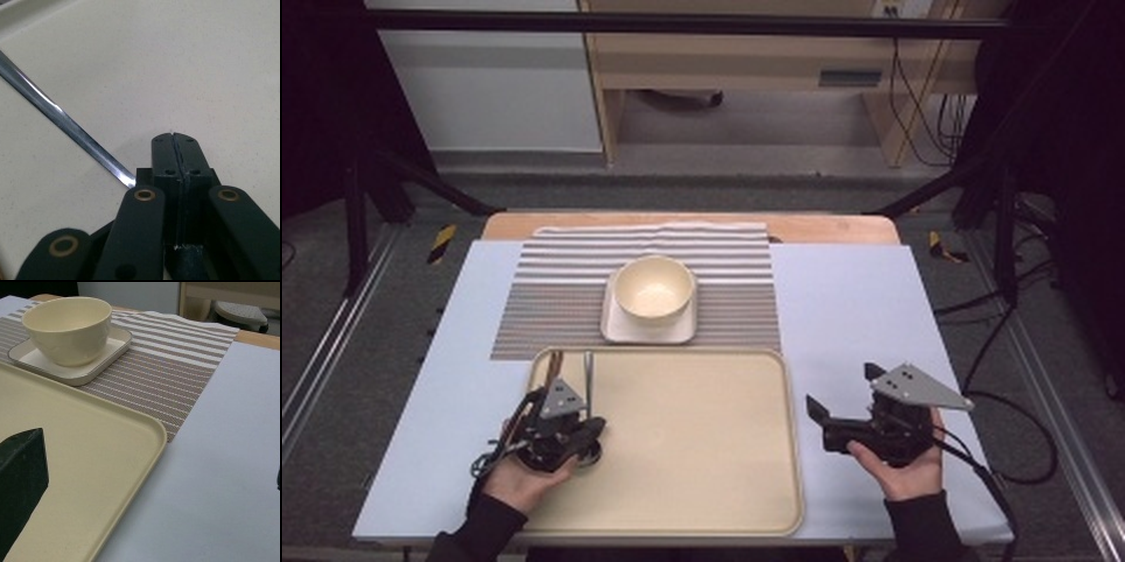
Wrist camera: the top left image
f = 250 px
Prompt: Depth reading at the spot at pixel <268, 97>? [cm]
Response: Roughly 12.9 centimeters

Prompt: Distance of the spot at pixel <21, 134> from camera < 6 centimeters?
Response: No

Prompt: camera to the spot at pixel <168, 74> distance pls
[cm]
Response: Roughly 13.4 centimeters

